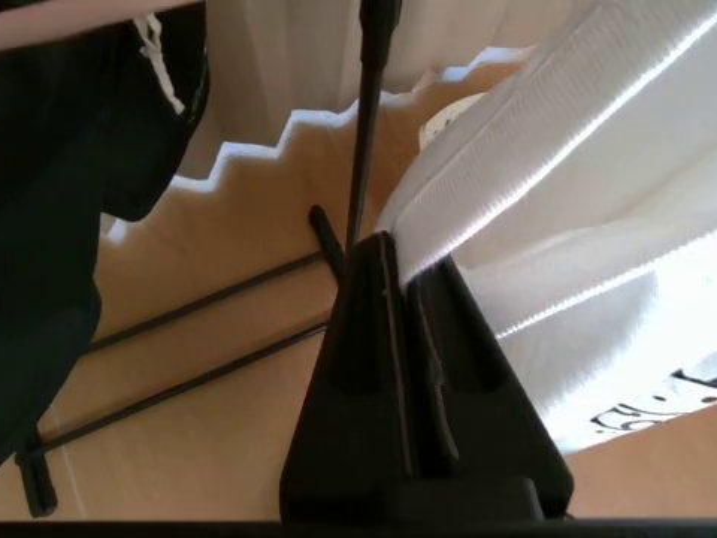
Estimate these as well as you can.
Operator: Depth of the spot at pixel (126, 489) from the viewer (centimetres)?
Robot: That's 97 centimetres.
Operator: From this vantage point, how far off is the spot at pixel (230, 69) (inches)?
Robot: Maybe 38 inches.
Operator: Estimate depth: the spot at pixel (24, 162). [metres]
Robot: About 0.27 metres from the camera.
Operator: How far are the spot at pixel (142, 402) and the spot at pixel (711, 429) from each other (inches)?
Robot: My estimate is 49 inches.
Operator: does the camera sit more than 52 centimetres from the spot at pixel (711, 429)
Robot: yes
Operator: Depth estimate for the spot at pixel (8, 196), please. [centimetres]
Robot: Its depth is about 28 centimetres.
